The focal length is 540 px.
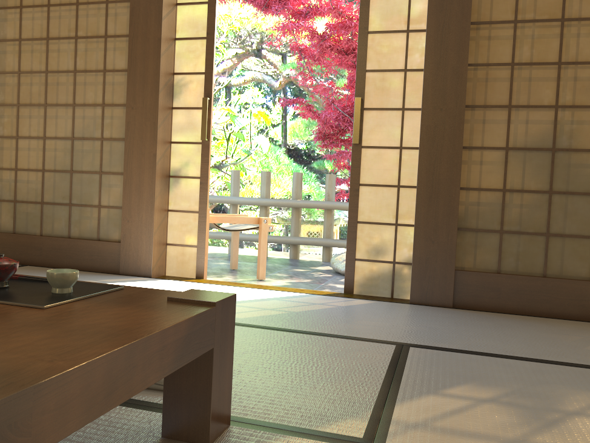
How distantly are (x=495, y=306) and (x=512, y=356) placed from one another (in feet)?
3.38

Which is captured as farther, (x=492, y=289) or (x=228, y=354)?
(x=492, y=289)

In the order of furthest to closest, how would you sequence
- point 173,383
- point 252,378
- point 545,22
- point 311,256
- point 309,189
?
point 309,189 → point 311,256 → point 545,22 → point 252,378 → point 173,383

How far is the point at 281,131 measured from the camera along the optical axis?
32.2 feet

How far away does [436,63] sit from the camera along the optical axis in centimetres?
323

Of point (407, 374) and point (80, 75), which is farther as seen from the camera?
point (80, 75)

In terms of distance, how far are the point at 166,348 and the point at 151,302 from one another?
25cm

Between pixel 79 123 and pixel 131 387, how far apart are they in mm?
3507

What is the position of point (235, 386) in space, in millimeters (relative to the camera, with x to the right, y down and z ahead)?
(-188, 523, 1707)

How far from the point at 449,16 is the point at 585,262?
5.42 ft

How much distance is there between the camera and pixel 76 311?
1143 millimetres

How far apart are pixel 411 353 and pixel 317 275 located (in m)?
2.93

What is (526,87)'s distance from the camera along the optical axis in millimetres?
3182

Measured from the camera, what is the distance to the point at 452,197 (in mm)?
3223

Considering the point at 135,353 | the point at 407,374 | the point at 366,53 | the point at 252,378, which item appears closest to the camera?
the point at 135,353

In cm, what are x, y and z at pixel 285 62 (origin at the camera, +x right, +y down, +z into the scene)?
(-17, -289, 976)

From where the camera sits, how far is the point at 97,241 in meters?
3.95

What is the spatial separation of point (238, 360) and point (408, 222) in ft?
6.10

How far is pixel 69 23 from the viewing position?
402 centimetres

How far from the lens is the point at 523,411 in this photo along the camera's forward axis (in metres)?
1.62

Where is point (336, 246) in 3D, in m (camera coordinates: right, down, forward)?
(0.48, 0.28, 6.15)

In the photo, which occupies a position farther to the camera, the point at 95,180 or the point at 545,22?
the point at 95,180

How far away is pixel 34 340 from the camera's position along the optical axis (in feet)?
3.00
